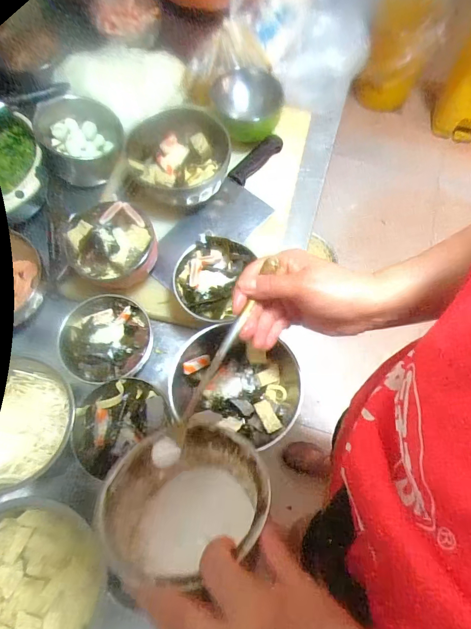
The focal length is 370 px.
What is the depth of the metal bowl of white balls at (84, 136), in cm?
63.4
